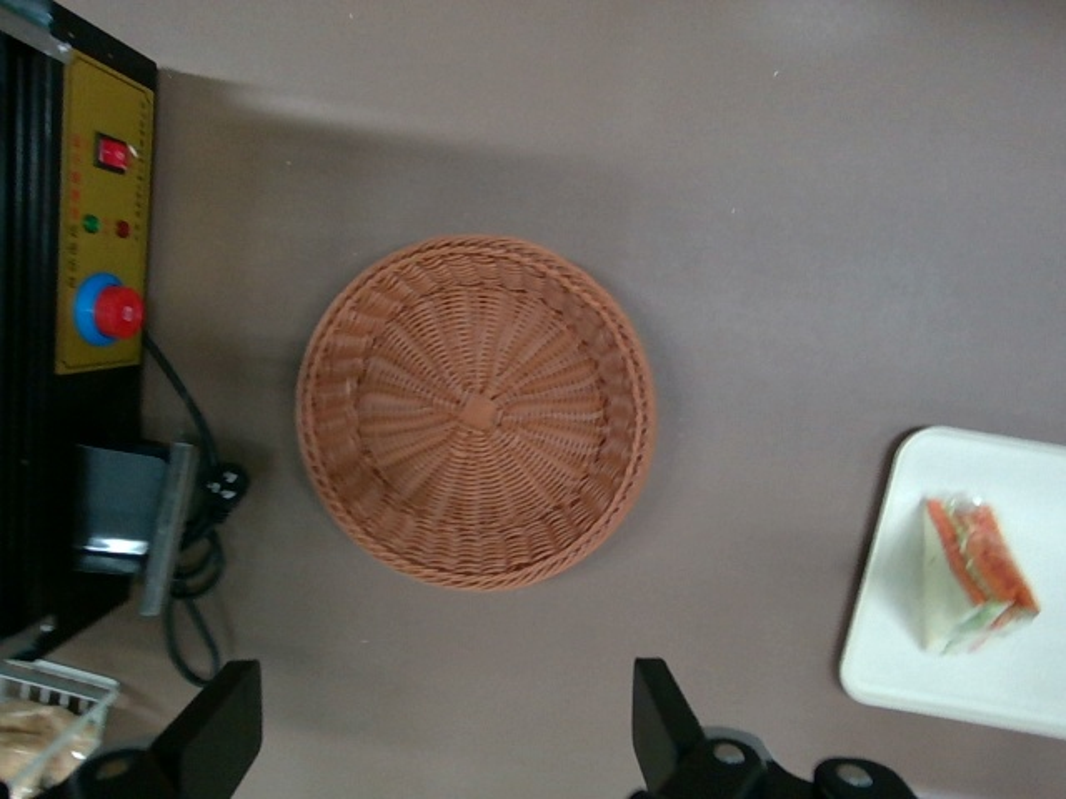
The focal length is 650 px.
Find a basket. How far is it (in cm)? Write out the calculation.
Position in the image: (475, 400)
Opposite edges: (298, 413), (653, 413)
Apparent size = 653 - 298 = 355 px
Real size ≈ 28.6 cm
Distance = focal length × real size / apparent size = 650 × 28.6 / 355 = 52.4 cm
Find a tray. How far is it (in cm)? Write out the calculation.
Position in the image: (1008, 683)
Opposite edges: (950, 718), (999, 436)
Apparent size = √((999 - 950)² + (718 - 436)²) = 286 px
Real size ≈ 26.8 cm
Distance = focal length × real size / apparent size = 650 × 26.8 / 286 = 60.9 cm
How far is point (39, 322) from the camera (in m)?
0.447
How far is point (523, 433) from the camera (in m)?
0.557
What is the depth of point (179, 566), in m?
0.600
